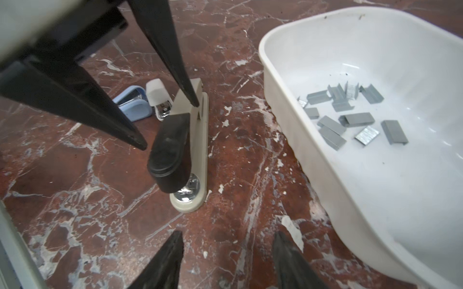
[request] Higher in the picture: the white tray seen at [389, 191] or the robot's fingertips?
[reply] the white tray seen at [389, 191]
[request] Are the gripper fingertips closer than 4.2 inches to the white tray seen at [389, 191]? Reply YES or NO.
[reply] NO
